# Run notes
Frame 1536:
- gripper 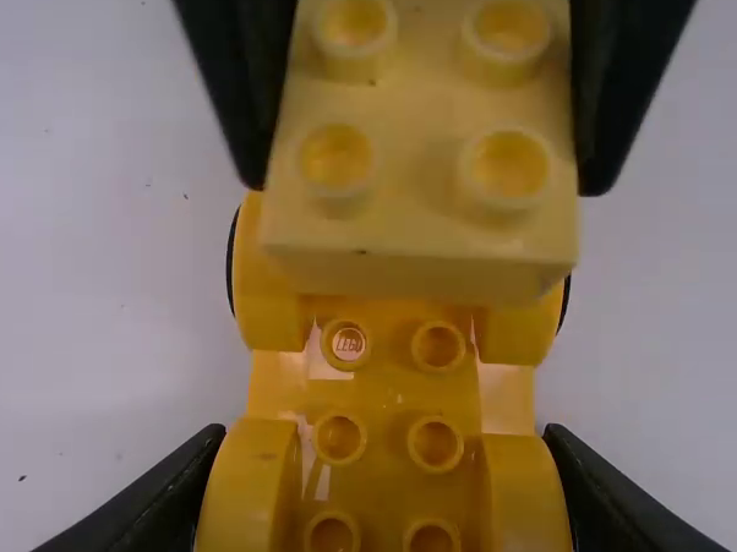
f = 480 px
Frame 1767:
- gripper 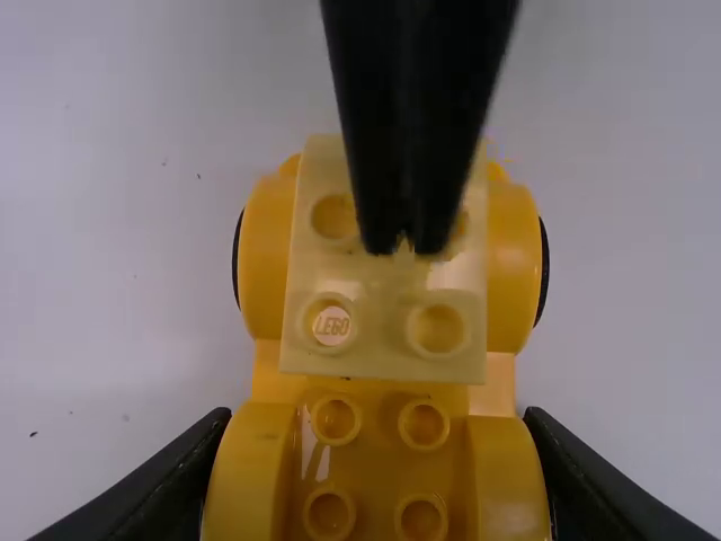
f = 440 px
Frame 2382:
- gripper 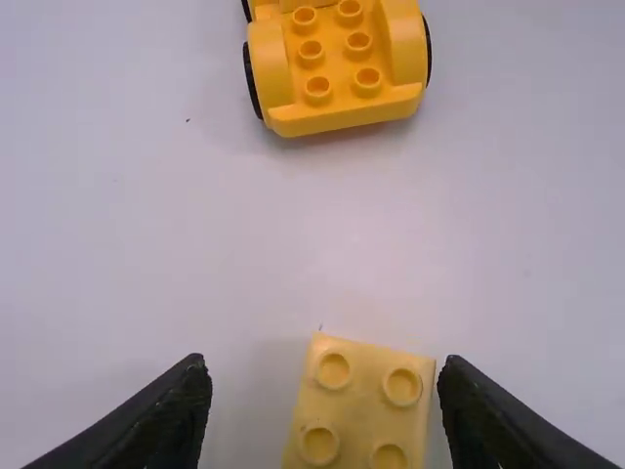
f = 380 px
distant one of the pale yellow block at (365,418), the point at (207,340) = point at (207,340)
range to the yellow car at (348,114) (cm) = 12
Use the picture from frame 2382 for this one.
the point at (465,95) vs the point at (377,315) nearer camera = point at (377,315)
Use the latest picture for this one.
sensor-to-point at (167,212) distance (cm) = 13
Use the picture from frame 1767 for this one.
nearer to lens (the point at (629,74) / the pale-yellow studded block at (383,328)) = pale-yellow studded block at (383,328)
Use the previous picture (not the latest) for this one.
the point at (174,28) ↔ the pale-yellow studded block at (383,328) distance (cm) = 12
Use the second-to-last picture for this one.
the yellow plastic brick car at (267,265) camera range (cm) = 8
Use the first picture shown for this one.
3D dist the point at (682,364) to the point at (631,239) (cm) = 3
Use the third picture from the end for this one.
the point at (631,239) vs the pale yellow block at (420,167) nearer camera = pale yellow block at (420,167)
